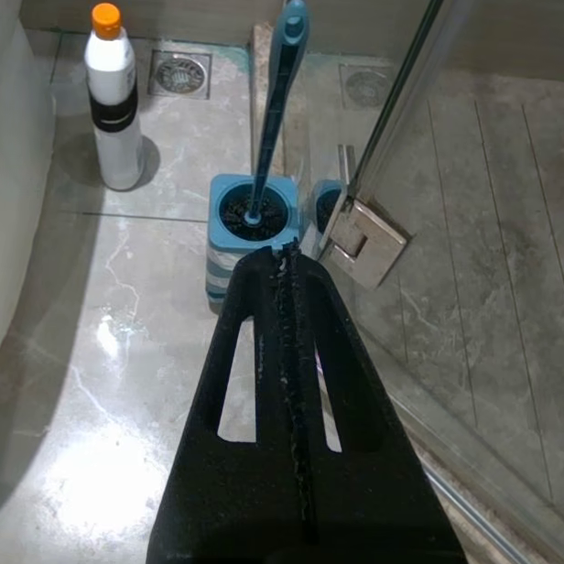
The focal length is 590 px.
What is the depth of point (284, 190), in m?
0.651
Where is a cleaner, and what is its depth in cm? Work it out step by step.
Location: (110, 59)
Edges: (89, 98), (137, 94)
Apparent size = sqrt((137 - 89)**2 + (98 - 94)**2) = 48 px
Actual size ~ 5.7 cm
Depth = focal length * actual size / apparent size = 590 * 5.7 / 48 = 70.1 cm
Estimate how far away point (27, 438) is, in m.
0.689
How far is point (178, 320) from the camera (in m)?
0.763
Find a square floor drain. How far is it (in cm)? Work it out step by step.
Location: (178, 70)
Edges: (150, 73), (209, 76)
Apparent size = sqrt((209 - 150)**2 + (76 - 73)**2) = 59 px
Actual size ~ 9.5 cm
Depth = focal length * actual size / apparent size = 590 * 9.5 / 59 = 95.0 cm
